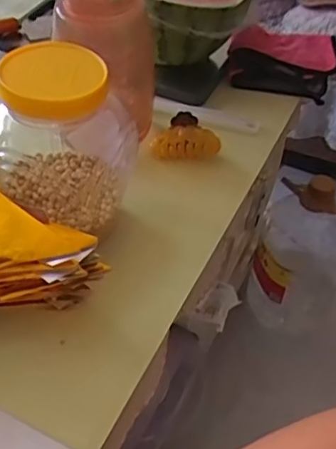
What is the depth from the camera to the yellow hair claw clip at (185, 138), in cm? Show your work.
Edge pixels: (149, 145), (221, 145)
Actual size parallel to the image plane ≈ 8.9 cm
Size in the image = 221 - 149 = 72 px
Focal length ≈ 570 px
Depth = focal length × actual size / size in the image = 570 × 8.9 / 72 = 70.5 cm
